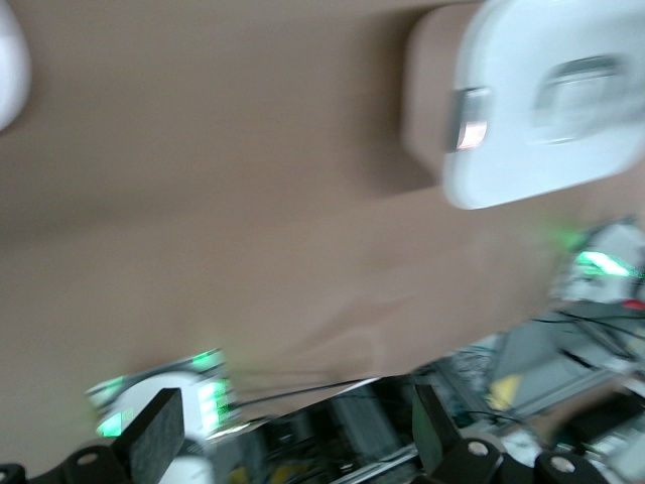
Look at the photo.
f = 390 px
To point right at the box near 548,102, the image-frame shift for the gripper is up.
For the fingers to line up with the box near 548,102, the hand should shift 0.26 m to the right.
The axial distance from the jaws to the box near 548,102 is 0.29 m.
